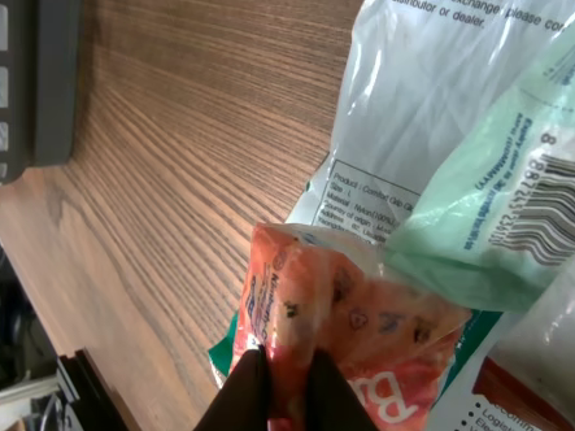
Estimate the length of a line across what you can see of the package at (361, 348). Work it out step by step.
Physical span ≈ 5.0 cm
Opposite edges: (237, 325), (447, 364)
Span in pixels = √((447 - 237)² + (364 - 325)²) = 214 px
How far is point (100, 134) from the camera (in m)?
0.28
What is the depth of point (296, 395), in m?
0.08
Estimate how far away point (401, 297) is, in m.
0.09
